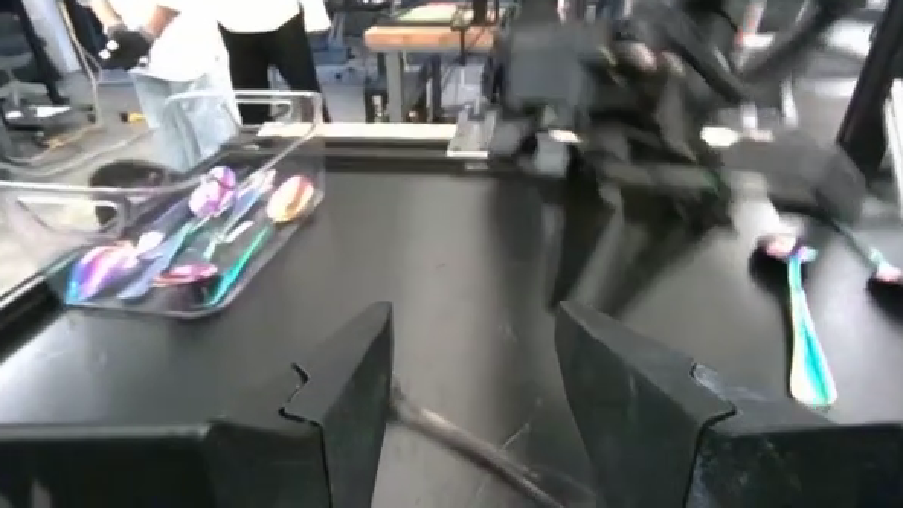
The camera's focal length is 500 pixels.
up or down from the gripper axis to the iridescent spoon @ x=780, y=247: Down.
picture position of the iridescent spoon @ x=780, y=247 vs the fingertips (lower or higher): Higher.
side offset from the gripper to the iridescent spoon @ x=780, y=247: Right 0.273 m.
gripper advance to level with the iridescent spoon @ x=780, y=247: 0.276 m.
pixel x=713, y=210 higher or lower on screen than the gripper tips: Higher.
